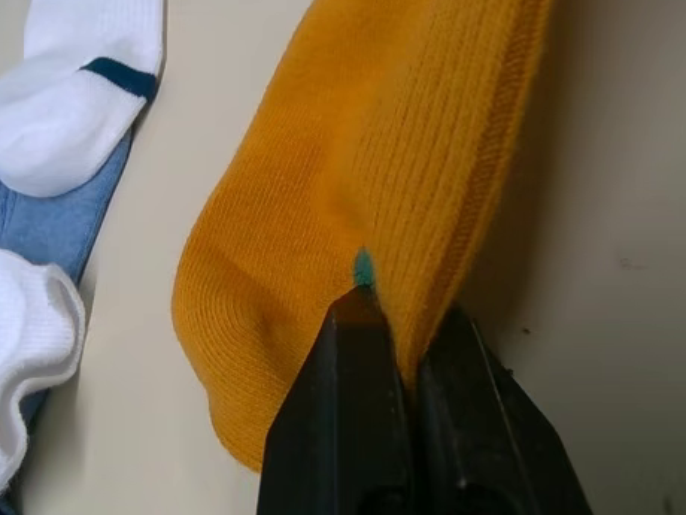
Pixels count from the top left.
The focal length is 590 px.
Is the spot at (137, 181) located more distant from the camera compared to the spot at (658, 78)?
Answer: yes
I'd like to know the distance between the spot at (451, 175) and the spot at (382, 269).
Answer: 15 millimeters
The spot at (373, 0) is how far from the camera?
Answer: 119 millimeters
